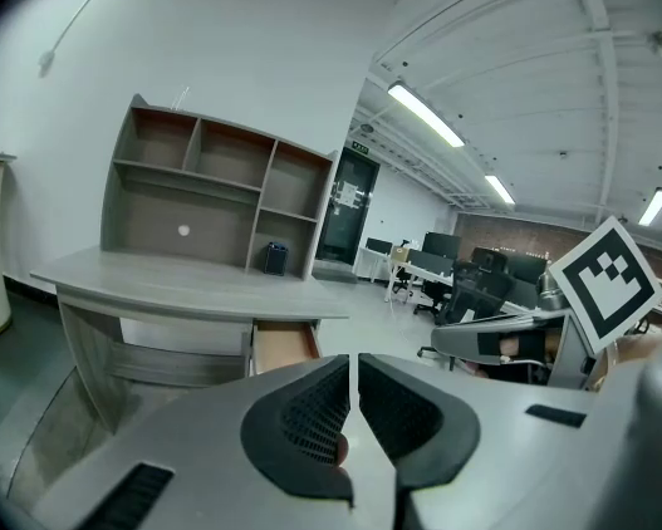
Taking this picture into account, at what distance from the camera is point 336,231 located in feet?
12.923

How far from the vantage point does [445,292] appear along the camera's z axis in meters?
2.531

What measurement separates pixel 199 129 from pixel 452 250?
2693 millimetres

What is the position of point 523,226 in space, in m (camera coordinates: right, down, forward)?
(4.607, -0.949, 3.227)

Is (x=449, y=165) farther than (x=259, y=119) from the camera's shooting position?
Yes

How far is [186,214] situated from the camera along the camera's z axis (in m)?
0.699

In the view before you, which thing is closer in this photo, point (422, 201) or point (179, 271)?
point (179, 271)

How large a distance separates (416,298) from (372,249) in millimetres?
1367

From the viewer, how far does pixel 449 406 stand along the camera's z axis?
4.9 centimetres

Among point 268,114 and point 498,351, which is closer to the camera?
point 498,351

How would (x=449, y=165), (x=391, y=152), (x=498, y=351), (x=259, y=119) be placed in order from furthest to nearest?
1. (x=391, y=152)
2. (x=449, y=165)
3. (x=259, y=119)
4. (x=498, y=351)

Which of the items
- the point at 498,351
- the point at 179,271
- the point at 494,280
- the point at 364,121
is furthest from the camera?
the point at 364,121

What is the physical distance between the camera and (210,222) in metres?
0.749

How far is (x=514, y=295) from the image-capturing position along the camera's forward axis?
137.4 centimetres

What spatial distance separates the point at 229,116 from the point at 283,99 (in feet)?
0.834

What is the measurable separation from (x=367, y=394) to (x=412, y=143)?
3500 mm

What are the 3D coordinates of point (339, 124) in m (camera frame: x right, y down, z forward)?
(0.031, -0.718, 0.843)

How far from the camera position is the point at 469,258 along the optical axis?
449.2 cm

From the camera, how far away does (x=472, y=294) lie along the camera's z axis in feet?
4.249

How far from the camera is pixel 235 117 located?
66.0 cm

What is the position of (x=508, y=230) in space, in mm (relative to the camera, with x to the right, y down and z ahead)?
(4422, -889, 3572)

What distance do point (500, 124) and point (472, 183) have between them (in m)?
2.078

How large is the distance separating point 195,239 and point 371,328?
188.8 cm
